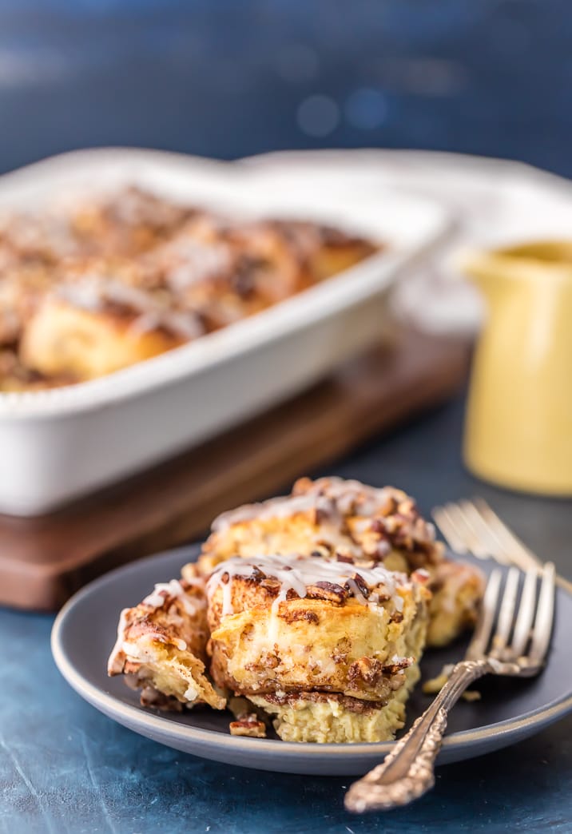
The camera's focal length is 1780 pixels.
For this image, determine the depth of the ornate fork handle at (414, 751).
About 21 in.
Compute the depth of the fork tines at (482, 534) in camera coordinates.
Roughly 30 in from the viewpoint.
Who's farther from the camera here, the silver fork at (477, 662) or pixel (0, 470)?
The farther one is pixel (0, 470).
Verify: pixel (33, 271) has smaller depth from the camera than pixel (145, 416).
no
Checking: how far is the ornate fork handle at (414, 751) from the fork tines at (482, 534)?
Just about 10 in.
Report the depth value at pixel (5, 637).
Around 27 in.
